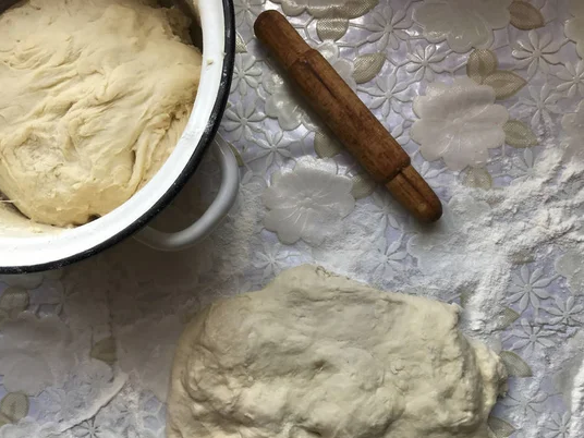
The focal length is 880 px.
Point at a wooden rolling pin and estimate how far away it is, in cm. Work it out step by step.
Pixel: (347, 117)
Edges: (262, 14), (436, 219)
Size in the image = √((436 - 262)² + (219 - 14)²) = 269 px
True size ≈ 22.2 cm
Depth = focal length × true size / size in the image = 880 × 22.2 / 269 = 72.6 cm
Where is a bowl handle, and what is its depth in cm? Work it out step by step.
Pixel: (208, 215)
Edges: (166, 250), (236, 162)
Size in the image = √((236 - 166)² + (250 - 162)²) = 112 px
True size ≈ 8.5 cm
Depth = focal length × true size / size in the image = 880 × 8.5 / 112 = 66.8 cm
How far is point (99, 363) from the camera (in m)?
0.75
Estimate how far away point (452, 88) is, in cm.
74.1
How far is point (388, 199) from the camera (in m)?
0.74
